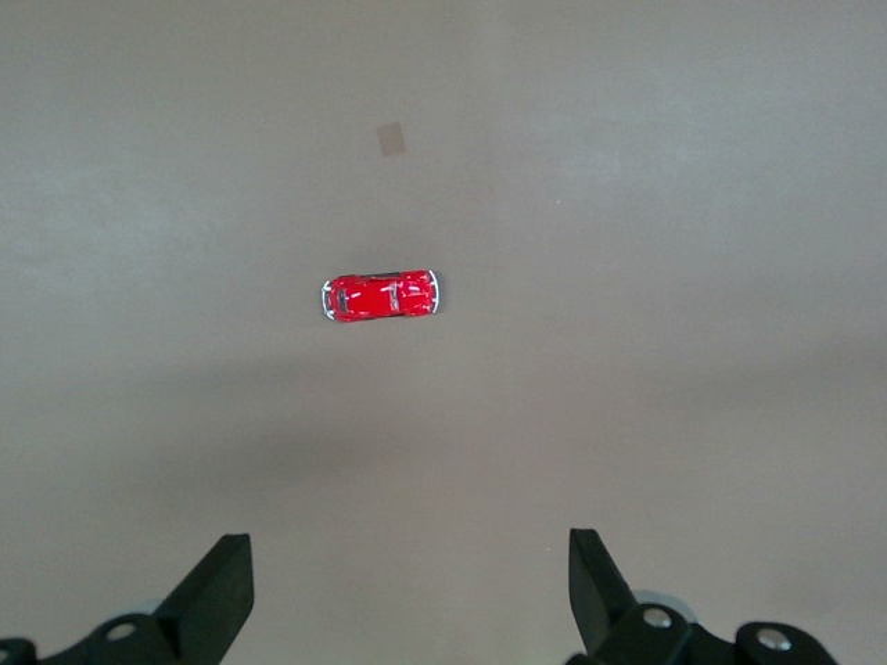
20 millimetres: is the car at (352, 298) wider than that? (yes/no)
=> yes
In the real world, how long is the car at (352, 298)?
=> approximately 118 millimetres
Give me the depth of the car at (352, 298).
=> approximately 522 millimetres
